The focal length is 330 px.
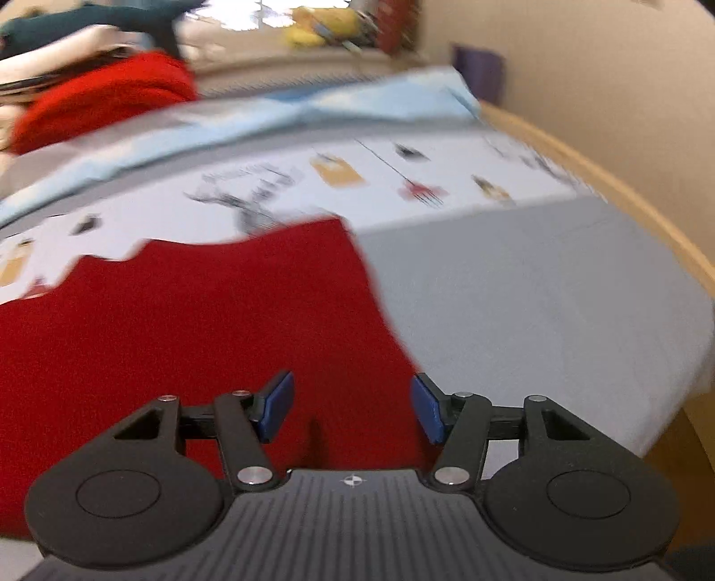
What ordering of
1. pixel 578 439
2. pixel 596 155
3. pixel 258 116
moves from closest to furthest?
pixel 578 439 < pixel 258 116 < pixel 596 155

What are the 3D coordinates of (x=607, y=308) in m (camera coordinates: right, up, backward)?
(0.282, -0.008, -0.297)

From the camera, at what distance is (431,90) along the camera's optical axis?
766 millimetres

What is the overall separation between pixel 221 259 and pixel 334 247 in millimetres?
112

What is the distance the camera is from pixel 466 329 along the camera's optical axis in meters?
0.277

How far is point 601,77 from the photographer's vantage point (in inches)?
26.01

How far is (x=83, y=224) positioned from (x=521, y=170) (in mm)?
788

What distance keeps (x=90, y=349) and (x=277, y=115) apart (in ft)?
2.068

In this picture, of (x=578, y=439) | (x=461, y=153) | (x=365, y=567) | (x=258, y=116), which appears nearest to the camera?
(x=365, y=567)

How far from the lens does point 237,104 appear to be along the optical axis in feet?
2.384

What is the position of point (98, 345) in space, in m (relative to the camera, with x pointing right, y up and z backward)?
(-0.226, -0.039, -0.229)

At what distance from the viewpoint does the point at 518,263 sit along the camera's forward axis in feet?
1.134

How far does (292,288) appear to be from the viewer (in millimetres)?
287

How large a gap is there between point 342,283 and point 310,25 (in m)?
1.371

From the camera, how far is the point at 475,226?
39.3 centimetres

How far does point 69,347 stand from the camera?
0.222 meters

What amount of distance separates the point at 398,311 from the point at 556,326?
0.514 feet

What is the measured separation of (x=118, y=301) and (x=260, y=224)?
0.191 meters

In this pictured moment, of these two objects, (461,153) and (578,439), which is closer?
(578,439)

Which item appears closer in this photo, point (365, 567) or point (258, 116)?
point (365, 567)

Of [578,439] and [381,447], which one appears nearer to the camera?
[578,439]

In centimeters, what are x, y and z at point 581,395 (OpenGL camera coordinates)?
(18.9, -7.9, -22.6)

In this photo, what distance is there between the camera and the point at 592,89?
713 millimetres
